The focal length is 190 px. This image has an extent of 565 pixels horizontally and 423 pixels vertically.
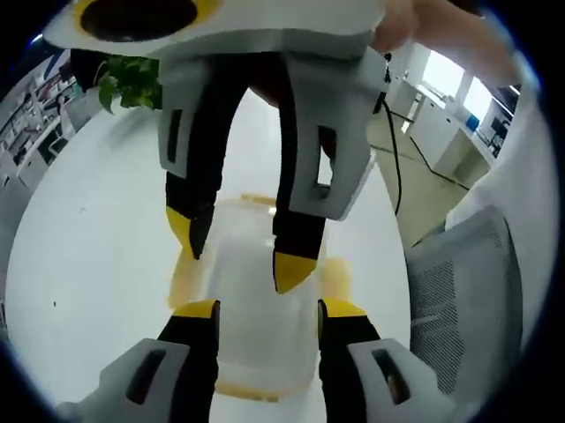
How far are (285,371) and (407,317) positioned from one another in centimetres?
18.0

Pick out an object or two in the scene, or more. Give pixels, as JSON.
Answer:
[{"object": "mesh chair", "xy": [463, 291]}, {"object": "white bench", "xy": [97, 238]}, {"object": "plant", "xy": [132, 80]}]

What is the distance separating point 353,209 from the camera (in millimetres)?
282

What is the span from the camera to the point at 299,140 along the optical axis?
6.1cm

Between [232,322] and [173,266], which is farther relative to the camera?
[173,266]

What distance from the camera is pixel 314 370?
6.06 inches

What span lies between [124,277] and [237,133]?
1.139 ft

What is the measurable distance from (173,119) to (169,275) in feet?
0.666

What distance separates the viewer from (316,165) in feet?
0.212

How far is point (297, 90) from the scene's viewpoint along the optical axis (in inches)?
2.02

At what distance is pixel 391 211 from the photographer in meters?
0.288

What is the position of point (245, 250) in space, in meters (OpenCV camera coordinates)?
(-0.042, 0.046, 0.232)

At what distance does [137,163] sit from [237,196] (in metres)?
0.266

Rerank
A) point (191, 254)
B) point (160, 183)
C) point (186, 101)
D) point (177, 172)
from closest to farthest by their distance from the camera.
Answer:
1. point (186, 101)
2. point (177, 172)
3. point (191, 254)
4. point (160, 183)

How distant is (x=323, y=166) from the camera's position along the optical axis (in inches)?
13.01

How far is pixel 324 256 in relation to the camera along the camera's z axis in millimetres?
235

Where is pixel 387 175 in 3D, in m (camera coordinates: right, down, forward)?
(1.065, -0.375, 1.578)

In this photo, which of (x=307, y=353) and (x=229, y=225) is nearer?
(x=307, y=353)
